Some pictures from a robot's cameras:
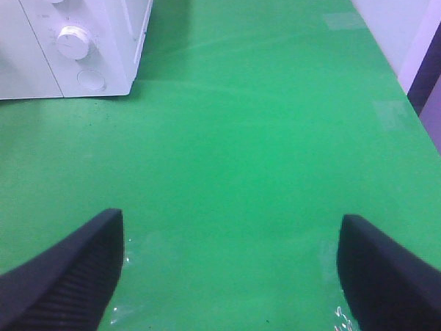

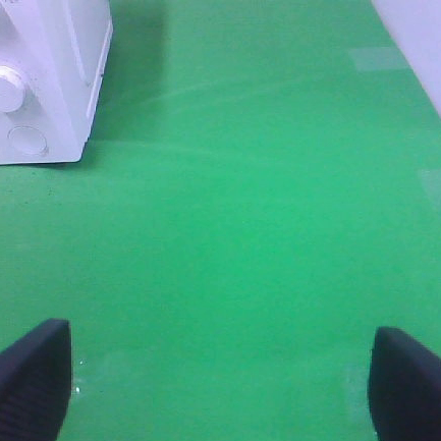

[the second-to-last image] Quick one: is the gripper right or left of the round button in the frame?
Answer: right
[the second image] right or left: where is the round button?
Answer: left
